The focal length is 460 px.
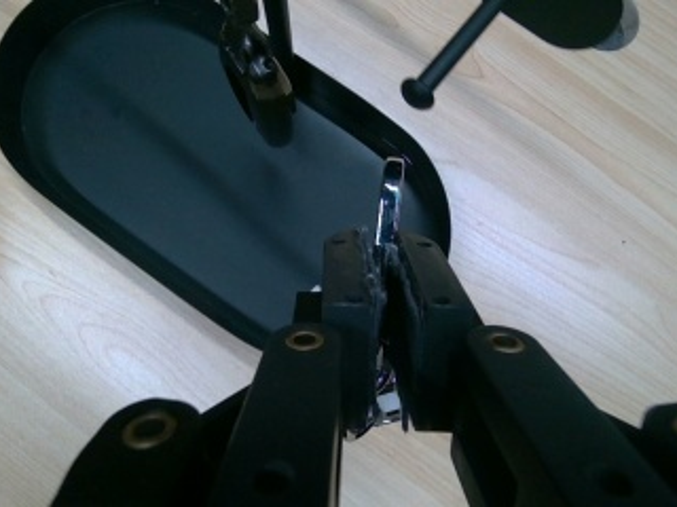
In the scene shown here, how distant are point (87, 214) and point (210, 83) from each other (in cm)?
11.4

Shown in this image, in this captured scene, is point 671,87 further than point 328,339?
Yes

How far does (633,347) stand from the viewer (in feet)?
0.94

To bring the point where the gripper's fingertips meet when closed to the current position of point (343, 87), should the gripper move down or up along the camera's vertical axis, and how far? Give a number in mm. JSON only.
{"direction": "up", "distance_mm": 107}

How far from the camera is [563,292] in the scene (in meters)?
0.29

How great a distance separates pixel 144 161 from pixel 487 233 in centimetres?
22.4

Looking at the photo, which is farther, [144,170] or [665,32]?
[665,32]

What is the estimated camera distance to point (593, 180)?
301 mm

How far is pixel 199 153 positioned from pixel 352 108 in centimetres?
10.1

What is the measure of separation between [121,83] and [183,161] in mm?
67

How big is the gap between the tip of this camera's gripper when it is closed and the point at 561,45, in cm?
7.5

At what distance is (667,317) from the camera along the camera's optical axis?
290 mm

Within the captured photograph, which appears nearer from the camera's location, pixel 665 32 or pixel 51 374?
pixel 51 374

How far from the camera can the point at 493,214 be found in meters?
0.30

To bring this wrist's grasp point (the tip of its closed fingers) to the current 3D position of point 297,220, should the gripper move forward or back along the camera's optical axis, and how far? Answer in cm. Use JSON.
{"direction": "forward", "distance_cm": 17.9}

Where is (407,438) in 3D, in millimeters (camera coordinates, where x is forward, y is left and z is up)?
(277, -41, -112)

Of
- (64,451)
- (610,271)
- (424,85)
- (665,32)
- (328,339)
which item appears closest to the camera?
(328,339)

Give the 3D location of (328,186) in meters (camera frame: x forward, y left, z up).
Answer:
(0.294, 0.006, 0.043)

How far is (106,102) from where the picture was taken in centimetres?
29.7

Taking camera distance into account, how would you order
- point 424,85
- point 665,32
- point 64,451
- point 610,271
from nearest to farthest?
point 424,85
point 64,451
point 610,271
point 665,32

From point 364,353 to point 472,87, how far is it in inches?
10.82

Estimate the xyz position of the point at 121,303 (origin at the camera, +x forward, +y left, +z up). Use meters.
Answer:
(0.284, 0.134, -0.031)

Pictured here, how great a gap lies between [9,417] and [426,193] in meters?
0.29

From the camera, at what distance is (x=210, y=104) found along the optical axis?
0.977 feet

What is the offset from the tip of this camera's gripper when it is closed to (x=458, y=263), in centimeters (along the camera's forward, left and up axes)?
(17.9, -6.7, 0.0)

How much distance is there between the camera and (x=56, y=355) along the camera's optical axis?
27.9cm

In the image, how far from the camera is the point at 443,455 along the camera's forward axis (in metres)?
0.28
